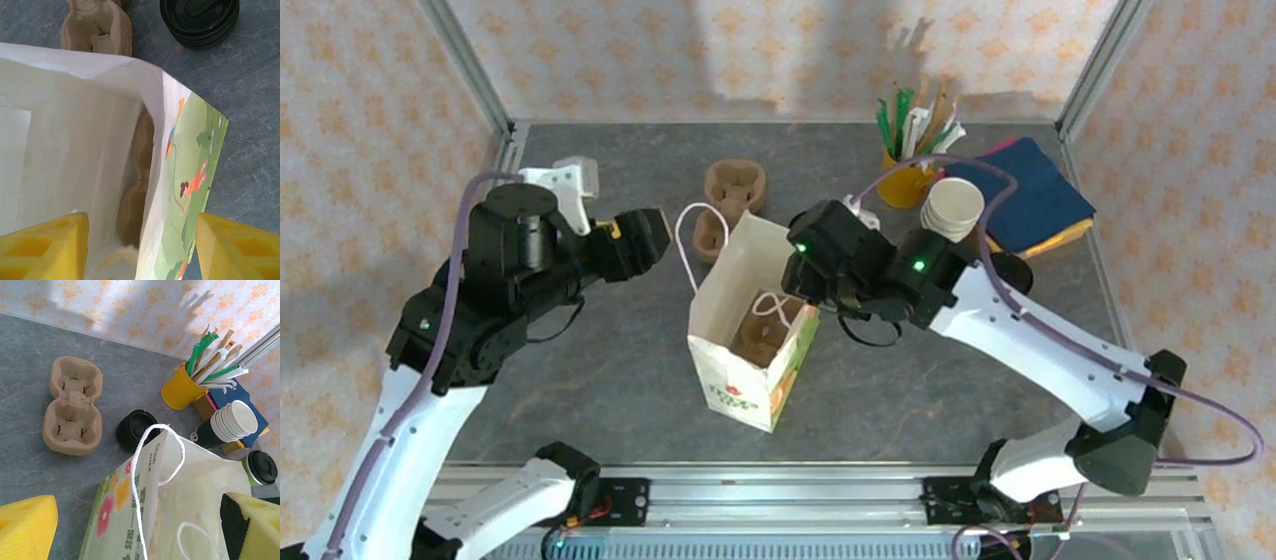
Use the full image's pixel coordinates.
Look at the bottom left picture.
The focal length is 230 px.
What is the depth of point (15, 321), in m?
0.558
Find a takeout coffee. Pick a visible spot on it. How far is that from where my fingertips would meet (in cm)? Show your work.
Where the fingertips would meet: at (137, 505), depth ≈ 9.4 cm
Takeout coffee: at (260, 467), depth ≈ 54.6 cm
Ahead = object depth - fingertip depth = 54.6 - 9.4 = 45.2 cm
Right of the fingertips ≈ 30.0 cm
Down from the fingertips ≈ 7.7 cm
Total distance = sqrt(ahead^2 + right^2 + down^2) = sqrt(45.2^2 + 30.0^2 + 7.7^2) = 54.8 cm
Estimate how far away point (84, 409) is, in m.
0.461
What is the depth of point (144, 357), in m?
0.727
